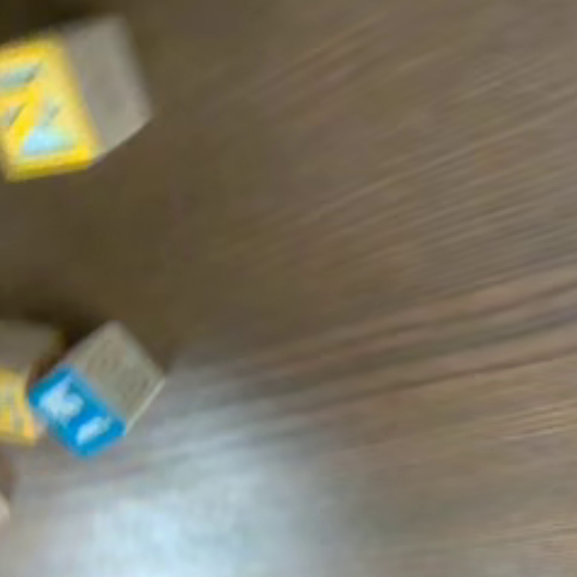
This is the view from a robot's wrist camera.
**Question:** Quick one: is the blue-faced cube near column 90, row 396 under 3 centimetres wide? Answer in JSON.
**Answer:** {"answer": false}

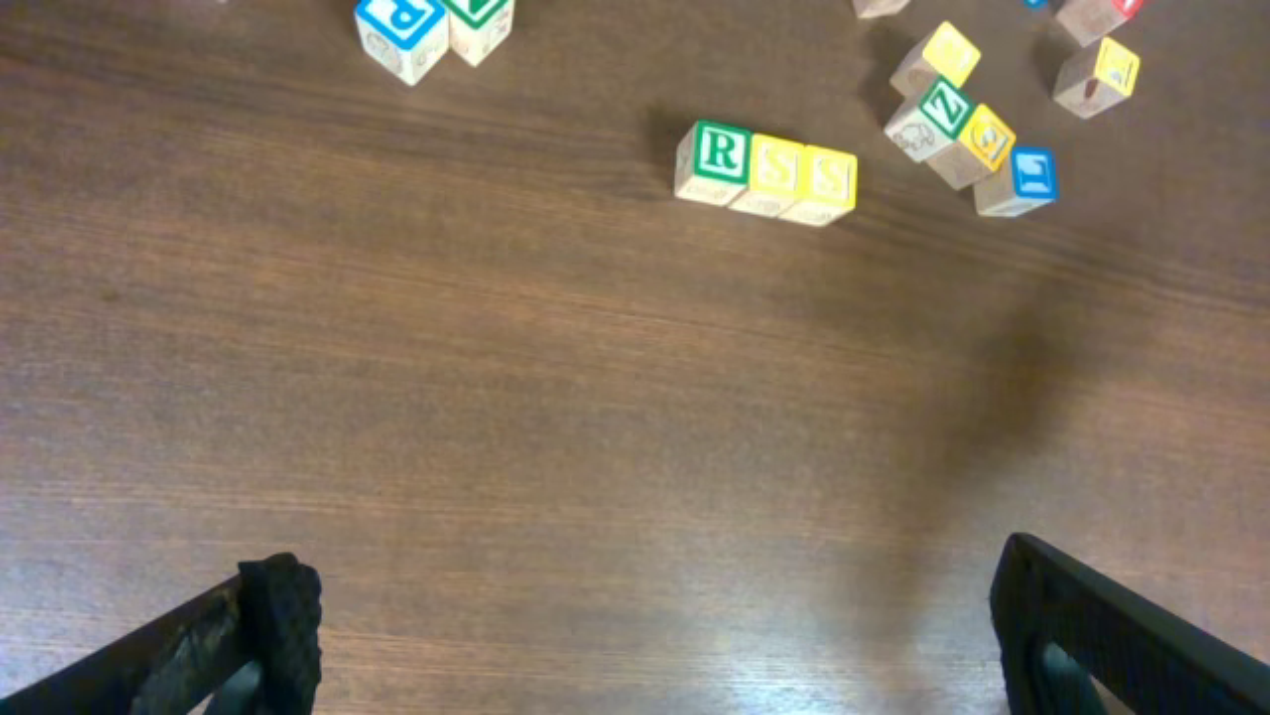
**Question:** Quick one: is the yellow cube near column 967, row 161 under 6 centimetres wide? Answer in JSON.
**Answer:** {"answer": true}

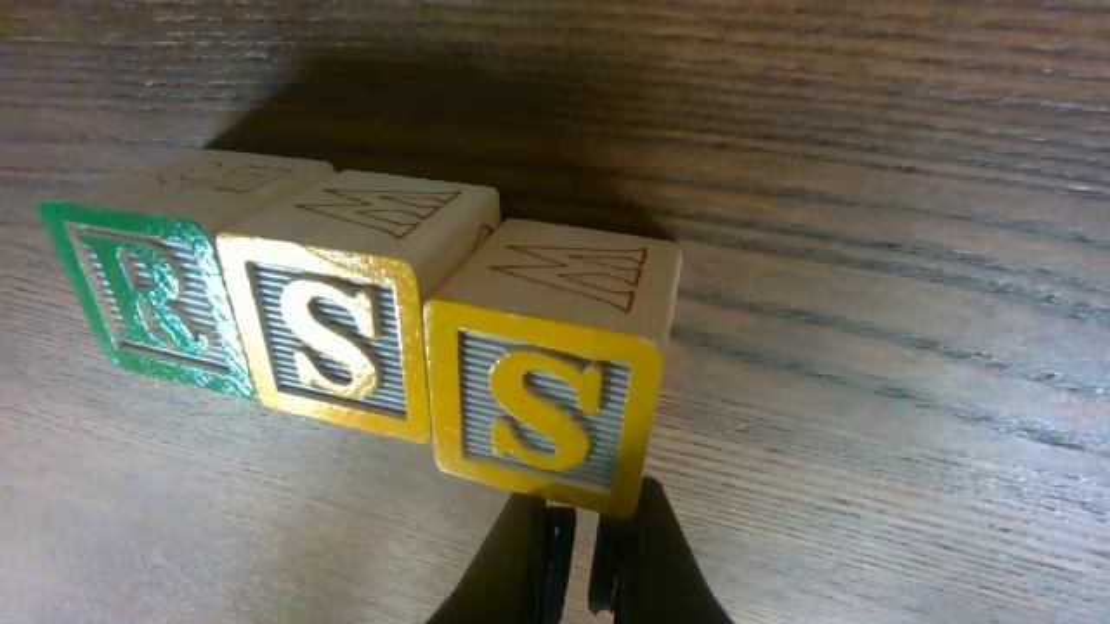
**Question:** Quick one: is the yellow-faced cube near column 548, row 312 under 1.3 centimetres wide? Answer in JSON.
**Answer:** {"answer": false}

